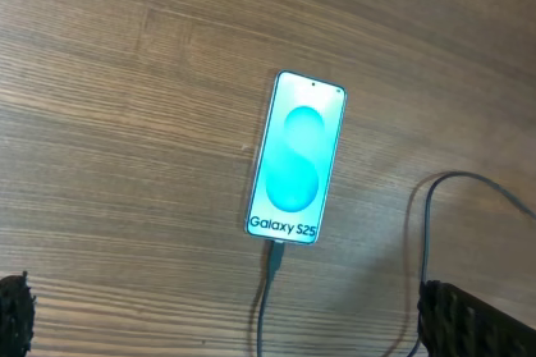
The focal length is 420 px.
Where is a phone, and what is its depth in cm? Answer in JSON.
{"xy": [307, 104], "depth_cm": 36.9}
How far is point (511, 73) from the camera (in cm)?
45.7
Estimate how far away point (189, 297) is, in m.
0.351
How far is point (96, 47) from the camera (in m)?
0.320
